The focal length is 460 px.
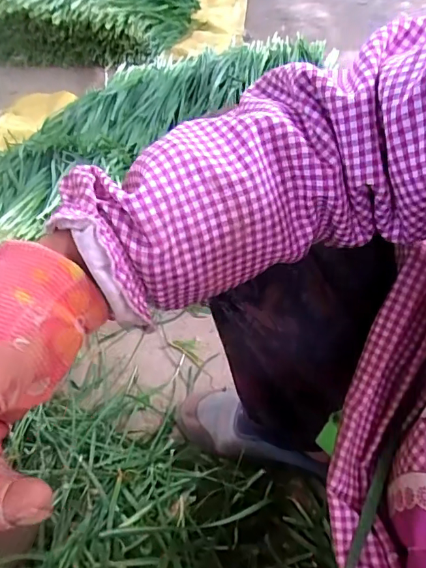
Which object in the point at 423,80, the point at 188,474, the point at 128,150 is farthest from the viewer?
the point at 128,150

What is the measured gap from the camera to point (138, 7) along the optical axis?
1117 millimetres

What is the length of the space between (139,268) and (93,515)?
387 millimetres

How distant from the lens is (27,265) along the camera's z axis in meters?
0.20

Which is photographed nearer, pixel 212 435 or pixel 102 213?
pixel 102 213

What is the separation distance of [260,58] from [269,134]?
2.522ft

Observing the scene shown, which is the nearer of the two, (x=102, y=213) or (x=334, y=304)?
(x=102, y=213)

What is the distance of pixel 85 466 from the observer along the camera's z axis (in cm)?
54.0

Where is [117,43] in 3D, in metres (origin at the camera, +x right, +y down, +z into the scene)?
(-0.245, -0.615, 1.149)

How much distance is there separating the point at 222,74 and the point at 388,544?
0.80 meters

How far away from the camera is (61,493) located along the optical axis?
521mm

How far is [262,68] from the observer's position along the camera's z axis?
93.1cm

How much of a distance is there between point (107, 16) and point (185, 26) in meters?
0.25

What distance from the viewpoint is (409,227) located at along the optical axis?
27.0 centimetres

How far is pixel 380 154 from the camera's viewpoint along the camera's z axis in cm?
25.2

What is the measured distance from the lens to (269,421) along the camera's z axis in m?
0.52

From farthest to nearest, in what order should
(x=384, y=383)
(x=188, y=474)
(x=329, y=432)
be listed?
(x=188, y=474) > (x=329, y=432) > (x=384, y=383)

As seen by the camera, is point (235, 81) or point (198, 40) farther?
point (198, 40)

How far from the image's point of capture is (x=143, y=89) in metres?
0.92

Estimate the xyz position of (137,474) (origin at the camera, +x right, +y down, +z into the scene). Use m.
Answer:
(-0.091, 0.229, 0.558)

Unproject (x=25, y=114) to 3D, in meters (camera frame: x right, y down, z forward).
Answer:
(-0.457, -0.413, 1.089)

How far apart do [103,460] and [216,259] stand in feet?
1.33

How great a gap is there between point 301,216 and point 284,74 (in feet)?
0.29
